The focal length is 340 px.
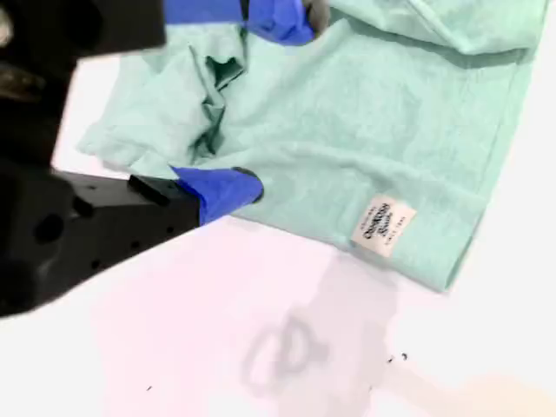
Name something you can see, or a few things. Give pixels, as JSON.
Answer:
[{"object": "small sewn label", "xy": [383, 225]}]

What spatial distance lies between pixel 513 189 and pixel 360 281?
0.241 ft

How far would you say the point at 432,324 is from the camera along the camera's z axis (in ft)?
0.478

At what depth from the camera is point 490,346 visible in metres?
0.133

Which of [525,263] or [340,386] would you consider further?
[340,386]

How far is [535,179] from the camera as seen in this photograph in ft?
0.404

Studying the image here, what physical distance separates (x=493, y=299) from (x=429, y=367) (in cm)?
4.1

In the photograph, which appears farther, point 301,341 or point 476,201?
point 301,341

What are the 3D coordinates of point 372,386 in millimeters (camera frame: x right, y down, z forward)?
(44, 83, 162)

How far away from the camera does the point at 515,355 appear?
12.8cm

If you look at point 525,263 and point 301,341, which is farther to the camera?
point 301,341

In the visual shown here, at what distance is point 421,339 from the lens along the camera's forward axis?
0.487ft

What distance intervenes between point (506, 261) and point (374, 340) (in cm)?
6.6

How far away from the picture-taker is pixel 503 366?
0.131 metres

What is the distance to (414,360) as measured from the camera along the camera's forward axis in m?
0.151

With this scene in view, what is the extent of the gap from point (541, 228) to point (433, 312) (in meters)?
0.052

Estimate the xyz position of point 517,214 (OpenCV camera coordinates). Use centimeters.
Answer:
(8.8, 0.0, 12.6)

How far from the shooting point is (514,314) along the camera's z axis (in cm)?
12.8
